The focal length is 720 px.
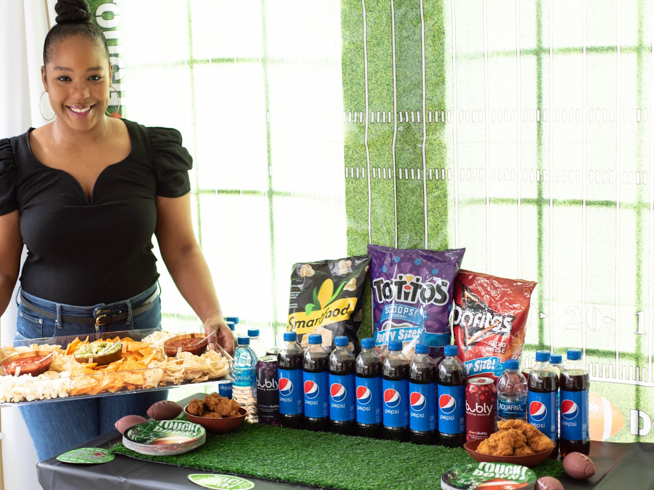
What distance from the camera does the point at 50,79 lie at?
1.89 m

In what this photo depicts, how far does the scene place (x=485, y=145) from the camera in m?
2.10

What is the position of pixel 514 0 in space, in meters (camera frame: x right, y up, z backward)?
(0.53, 0.69, -2.01)

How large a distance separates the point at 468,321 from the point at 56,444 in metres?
1.11

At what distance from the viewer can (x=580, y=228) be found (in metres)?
2.01

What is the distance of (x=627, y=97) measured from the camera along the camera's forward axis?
6.28 feet

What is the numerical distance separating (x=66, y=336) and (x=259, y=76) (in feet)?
3.63

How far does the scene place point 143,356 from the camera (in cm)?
171

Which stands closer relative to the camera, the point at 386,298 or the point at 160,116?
the point at 386,298

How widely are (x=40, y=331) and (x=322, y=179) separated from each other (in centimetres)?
100

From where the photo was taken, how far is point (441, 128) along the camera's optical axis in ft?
7.06

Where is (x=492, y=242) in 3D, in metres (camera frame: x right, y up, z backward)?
(0.49, 0.01, -2.12)

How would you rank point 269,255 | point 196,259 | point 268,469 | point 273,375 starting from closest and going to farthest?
point 268,469 < point 273,375 < point 196,259 < point 269,255

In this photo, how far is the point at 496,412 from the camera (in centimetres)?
156

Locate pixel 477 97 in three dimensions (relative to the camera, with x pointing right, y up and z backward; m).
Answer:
(0.44, 0.43, -2.10)

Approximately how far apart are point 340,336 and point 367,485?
644 millimetres

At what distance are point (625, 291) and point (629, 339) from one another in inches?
5.3

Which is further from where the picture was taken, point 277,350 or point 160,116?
point 160,116

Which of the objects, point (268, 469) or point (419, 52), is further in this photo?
point (419, 52)

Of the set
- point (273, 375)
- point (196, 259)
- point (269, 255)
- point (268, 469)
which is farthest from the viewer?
point (269, 255)

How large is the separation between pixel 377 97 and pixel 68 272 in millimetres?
1058

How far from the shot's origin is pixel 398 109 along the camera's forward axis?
86.9 inches

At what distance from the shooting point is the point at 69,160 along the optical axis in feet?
6.33
